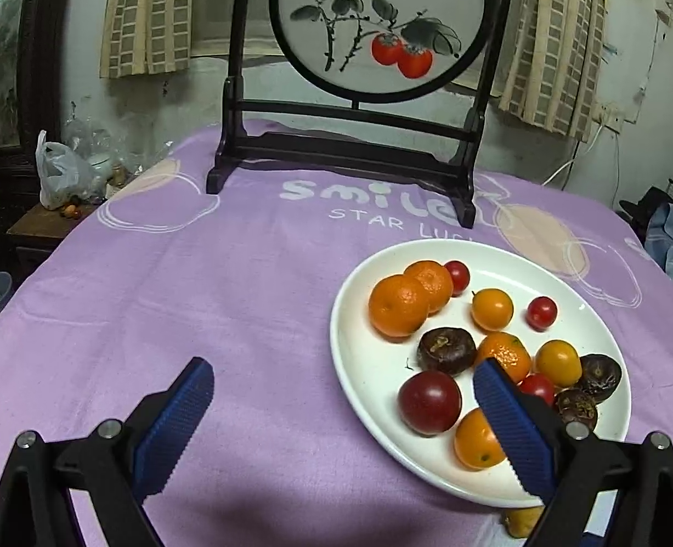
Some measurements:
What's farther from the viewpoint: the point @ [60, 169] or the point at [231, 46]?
the point @ [60, 169]

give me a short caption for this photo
a gripper reaches toward a plate of colorful fruit on a purple cloth.

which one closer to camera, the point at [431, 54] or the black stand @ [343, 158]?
the point at [431, 54]

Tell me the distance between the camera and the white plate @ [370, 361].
22.9 cm

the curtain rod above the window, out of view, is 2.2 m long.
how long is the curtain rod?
2.2 m

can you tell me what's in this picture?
a black gripper with blue pads is over a purple-covered surface with a white plate of mixed round fruits, and a dark stand holding a round painted panel sits behind it.

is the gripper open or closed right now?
it's open

